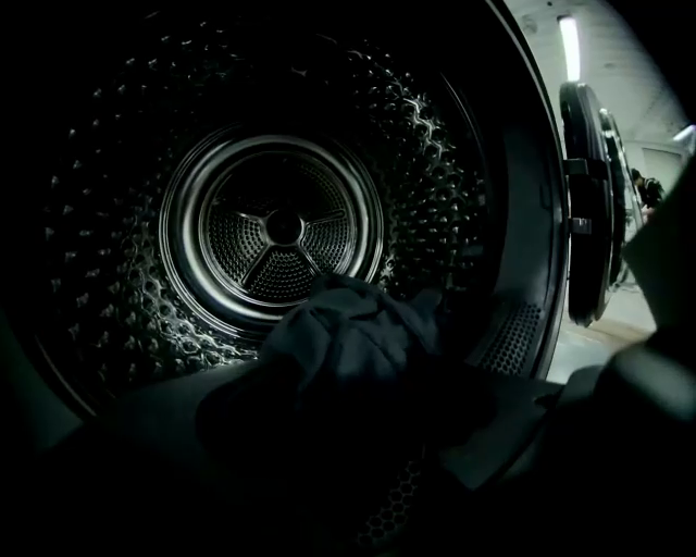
How much is the distance from the point at column 323, row 165 to the point at column 385, row 184 in centimeters? Digits only.
Answer: 18.2
How much is the distance from the point at column 303, row 227 to the point at column 320, row 232 in centimeters? Digits only.
Answer: 4.7
How much is the distance from the point at column 274, row 148 to the point at column 344, row 212 in centimeters? Digits only.
Answer: 25.6
Depth-wise, which is further back, the point at column 344, row 212 or the point at column 233, row 153?
Answer: point at column 344, row 212
What distance separates the point at column 303, row 227 from the camera in centimeters? Digits only.
Answer: 41.5
